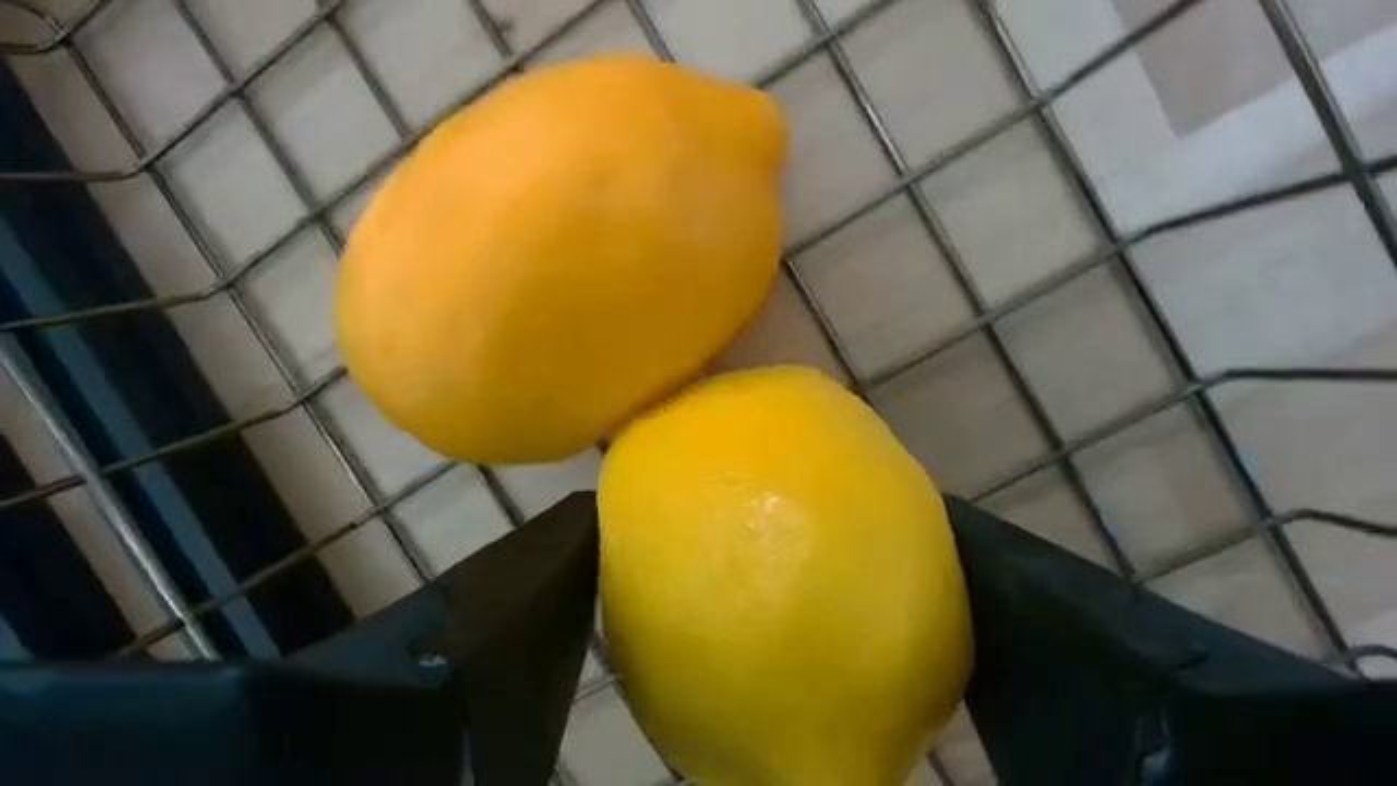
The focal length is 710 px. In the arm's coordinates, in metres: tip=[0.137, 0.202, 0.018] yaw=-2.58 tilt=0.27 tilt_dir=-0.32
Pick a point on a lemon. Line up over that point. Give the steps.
Lemon: at (780, 579)
Going straight down, the gripper lands at: (770, 523)
Gap right in the picture: about 0.004 m
Gap up in the picture: about 0.005 m, ignoring height (the point only appears below the landing spot because of the viewpoint)
Picture right, in the arm's axes = (cos(yaw), sin(yaw)) = (cos(-2.58), sin(-2.58)) = (-0.846, -0.533)
Picture up, in the arm's axes = (-sin(yaw), cos(yaw)) = (0.533, -0.846)
Move = gap right * picture right + gap up * picture up = 0.004 * (-0.846, -0.533) + 0.005 * (0.533, -0.846) = (-0.001, -0.006) m
New position = tip + move = (0.137, 0.202) + (-0.001, -0.006) = (0.136, 0.196) m
Distance to move = sqrt((-0.001)^2 + (-0.006)^2) = 0.006 m
Lined up already (within 0.02 m)? 0.006 < 0.02, so yes
